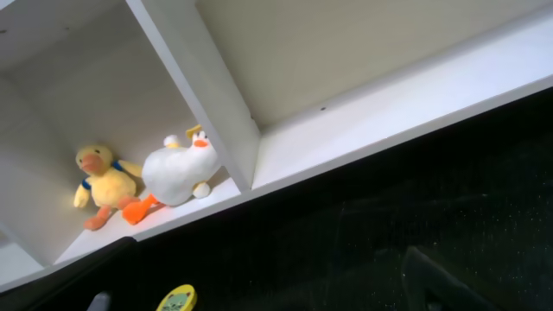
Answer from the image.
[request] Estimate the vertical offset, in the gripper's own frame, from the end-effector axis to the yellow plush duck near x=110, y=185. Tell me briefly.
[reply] Move 17.4 centimetres down.
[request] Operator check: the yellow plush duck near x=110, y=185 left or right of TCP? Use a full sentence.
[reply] Aligning the TCP with the yellow plush duck near x=110, y=185 requires a shift to the left.
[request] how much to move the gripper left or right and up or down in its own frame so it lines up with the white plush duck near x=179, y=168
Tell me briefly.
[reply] You'd move 12.2 centimetres left and 10.2 centimetres down.
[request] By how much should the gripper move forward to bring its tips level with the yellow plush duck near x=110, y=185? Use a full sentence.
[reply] Along where the gripper points, the separation between its tips and the yellow plush duck near x=110, y=185 is 29.1 centimetres.
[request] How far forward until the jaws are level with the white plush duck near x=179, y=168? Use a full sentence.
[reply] The gripper's remaining advance to be level with the white plush duck near x=179, y=168 is 22.3 centimetres.
